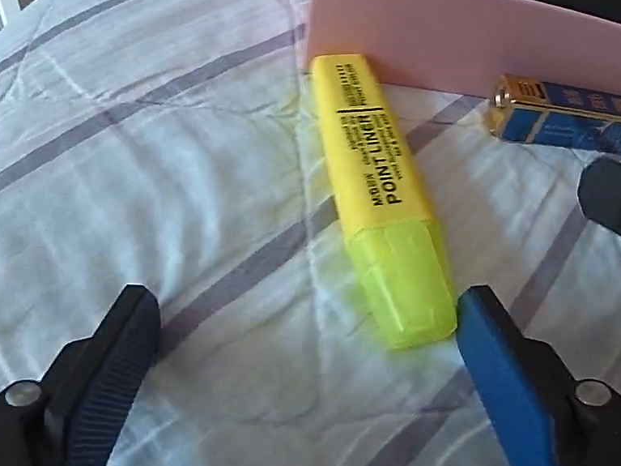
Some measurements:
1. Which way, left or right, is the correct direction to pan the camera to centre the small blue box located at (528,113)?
right
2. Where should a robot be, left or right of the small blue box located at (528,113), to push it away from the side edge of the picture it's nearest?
right
